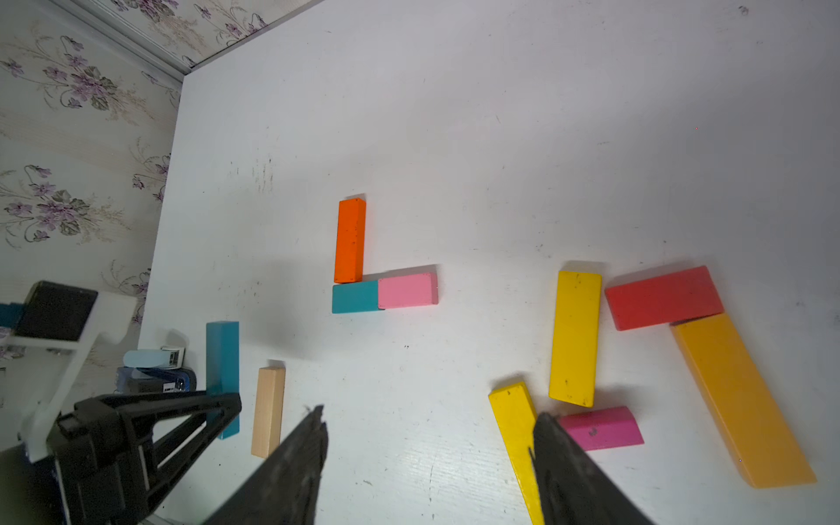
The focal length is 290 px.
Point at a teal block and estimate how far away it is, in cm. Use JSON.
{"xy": [354, 296], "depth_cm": 30.6}
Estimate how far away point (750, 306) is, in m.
0.19
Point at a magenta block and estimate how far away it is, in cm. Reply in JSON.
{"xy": [599, 429], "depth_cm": 19.4}
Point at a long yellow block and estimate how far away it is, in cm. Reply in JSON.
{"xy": [579, 287], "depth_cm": 22.4}
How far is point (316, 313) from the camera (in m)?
0.34
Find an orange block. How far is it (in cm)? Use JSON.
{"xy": [351, 208], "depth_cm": 32.9}
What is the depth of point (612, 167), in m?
0.24
